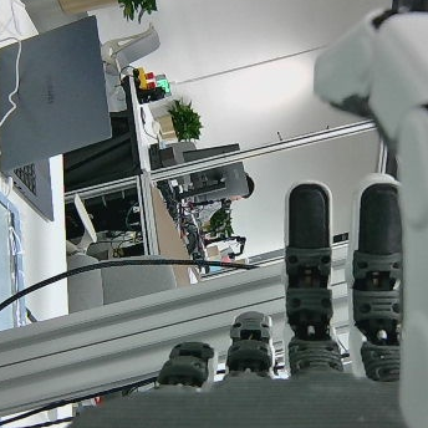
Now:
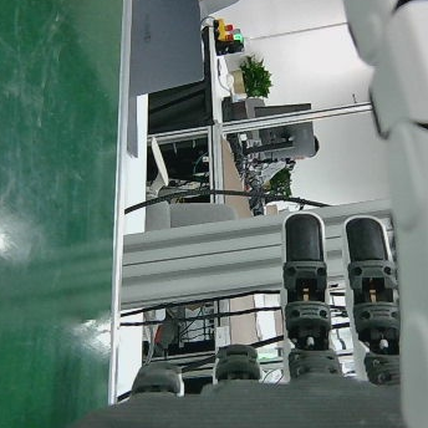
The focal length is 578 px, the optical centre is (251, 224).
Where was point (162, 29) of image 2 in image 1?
[65, 89]
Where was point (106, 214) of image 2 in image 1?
out of view
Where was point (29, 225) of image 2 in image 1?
out of view
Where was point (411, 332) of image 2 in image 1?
on the gripper
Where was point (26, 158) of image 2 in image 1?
out of view
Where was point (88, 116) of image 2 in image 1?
out of view
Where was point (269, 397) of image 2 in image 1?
on the gripper
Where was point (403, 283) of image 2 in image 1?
on the gripper
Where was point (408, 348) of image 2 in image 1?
on the gripper
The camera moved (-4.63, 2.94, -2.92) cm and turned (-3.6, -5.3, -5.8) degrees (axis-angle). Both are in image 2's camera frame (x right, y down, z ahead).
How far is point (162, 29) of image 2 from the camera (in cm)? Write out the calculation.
In image 1: (65, 89)
Lens distortion: small
With the camera's turn undone = (65, 89) rotated by (3.6, 5.3, 5.8) degrees = (136, 38)
Shift in x = 136 - 162 = -26 px
Pixels from centre = 136 - 251 = -115 px
Depth = (focal length * move right - pixels from centre * move ahead) / shift = (578 * (-4.63) - (-115) * (-2.92)) / (-26) = (-2676.14 - 335.8) / (-26) = -3011.94 / (-26) = 115.8 cm
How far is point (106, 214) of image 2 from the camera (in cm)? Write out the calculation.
In image 1: out of view, so can't triangulate
Depth by eye ≈ 34.0 cm
